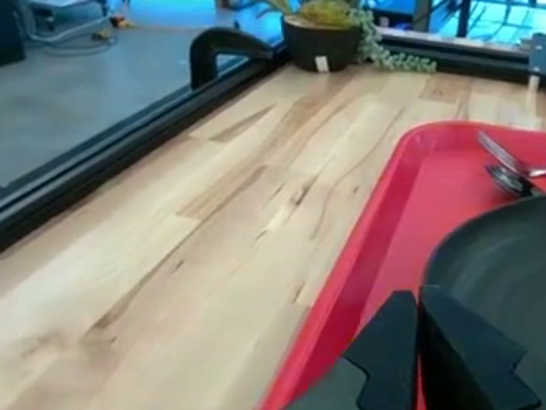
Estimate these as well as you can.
Along the camera's viewing axis, pixel (147, 147) is 46.5 cm out.
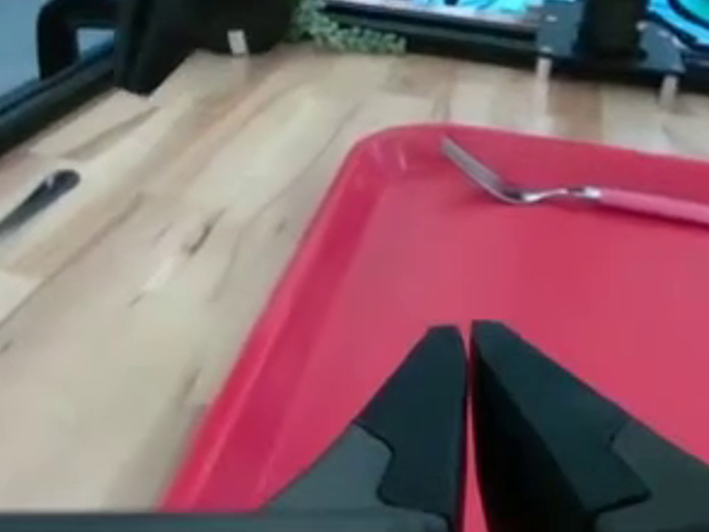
Along the camera's viewing axis, pixel (610, 284) is 38.7 cm out.
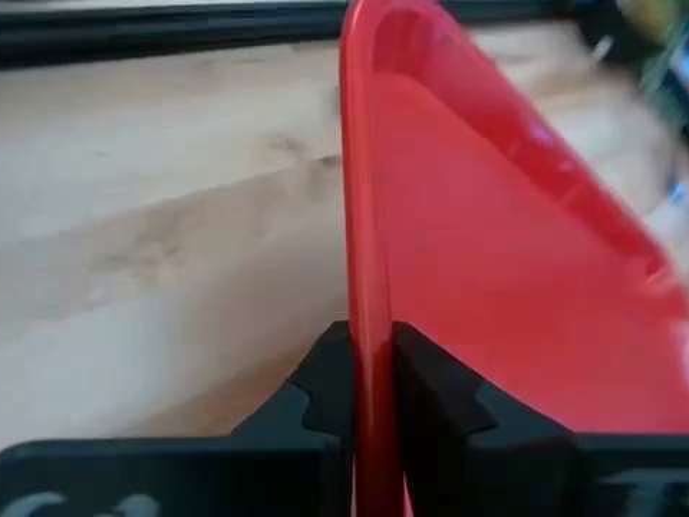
Along the camera's viewing axis, pixel (406, 354) is 8.9 cm out.
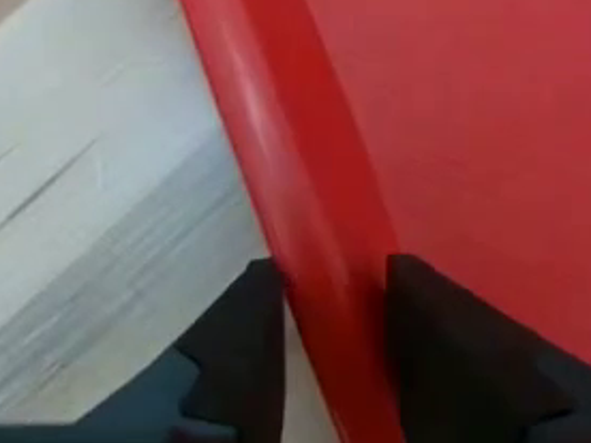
Along the camera's viewing axis, pixel (536, 302) is 12.8 cm out.
